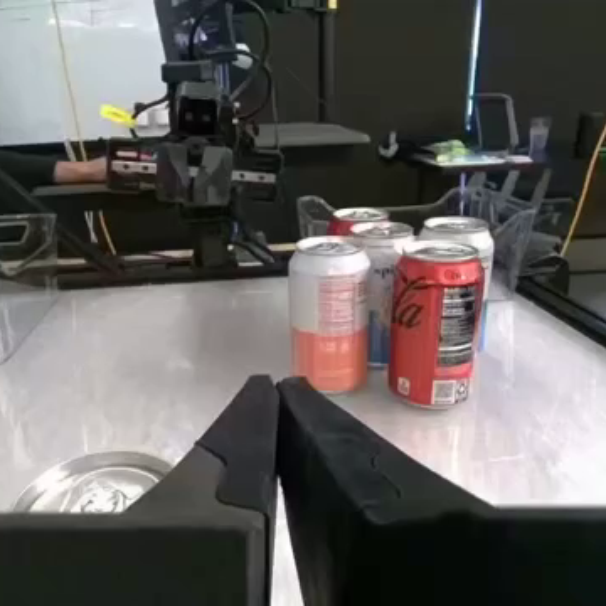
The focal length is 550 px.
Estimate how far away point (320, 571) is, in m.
0.073
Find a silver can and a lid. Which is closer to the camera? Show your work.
Silver can: pixel (384, 236), depth ≈ 45.7 cm
Lid: pixel (96, 482), depth ≈ 36.2 cm
Depths: 36.2 < 45.7
Answer: lid
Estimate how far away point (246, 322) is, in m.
0.608
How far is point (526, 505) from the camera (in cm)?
32.2
